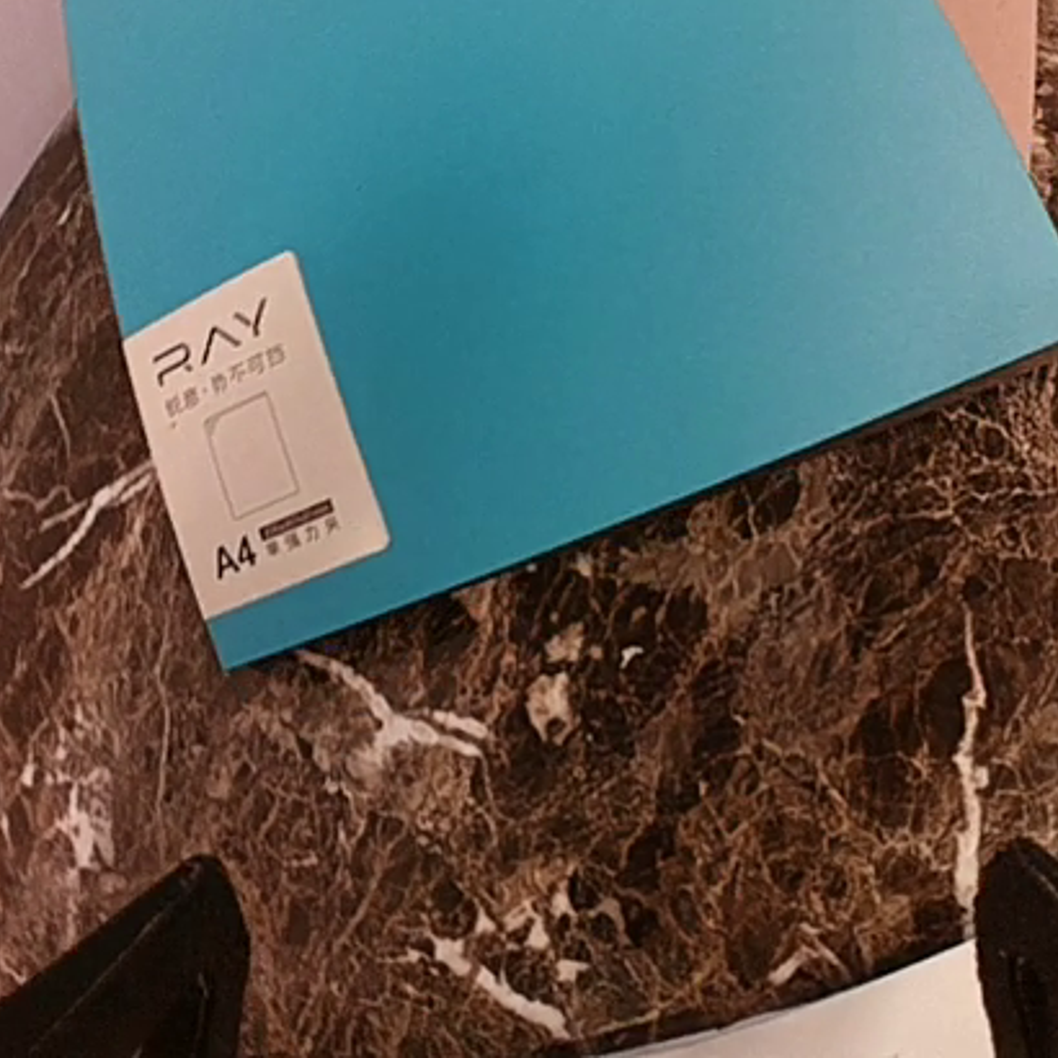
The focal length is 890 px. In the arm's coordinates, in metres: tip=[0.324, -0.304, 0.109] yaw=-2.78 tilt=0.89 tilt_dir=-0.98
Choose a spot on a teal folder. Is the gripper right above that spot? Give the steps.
Teal folder: pixel (605, 117)
Where the gripper would land: (732, 871)
Gap right in the picture ≈ -0.010 m
Gap up in the picture ≈ 0.164 m
Picture right, in the arm's axes = (cos(yaw), sin(yaw)) = (cos(-2.78), sin(-2.78)) = (-0.935, -0.354)
Picture up, in the arm's axes = (-sin(yaw), cos(yaw)) = (0.354, -0.935)
Move = gap right × picture right + gap up × picture up = -0.010 × (-0.935, -0.354) + 0.164 × (0.354, -0.935) = (0.067, -0.150) m
Target = tip + move = (0.324, -0.304) + (0.067, -0.150) = (0.391, -0.454) m
Distance to move = √(0.067² + (-0.150)²) = 0.164 m
Lined up (within 0.02 m)? 0.164 ≥ 0.02, so no
